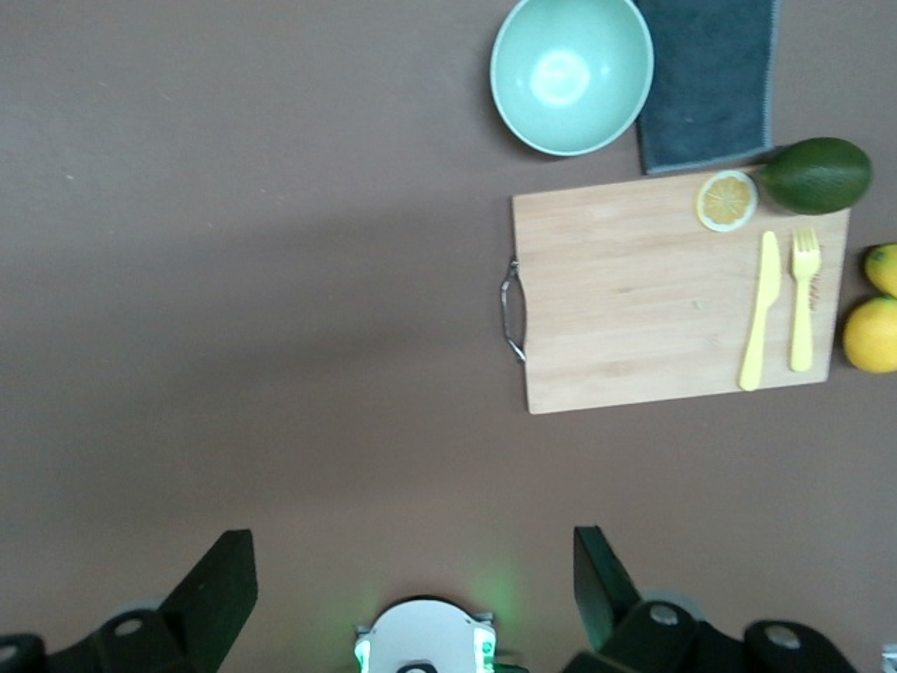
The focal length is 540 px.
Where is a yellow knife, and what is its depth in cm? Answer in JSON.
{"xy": [771, 258], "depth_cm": 54.1}
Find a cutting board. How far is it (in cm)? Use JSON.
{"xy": [639, 295], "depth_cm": 55.3}
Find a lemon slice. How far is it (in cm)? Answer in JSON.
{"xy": [726, 196], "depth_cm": 51.9}
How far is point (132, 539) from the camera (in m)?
0.661
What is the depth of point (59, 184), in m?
0.518
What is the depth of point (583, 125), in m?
0.484
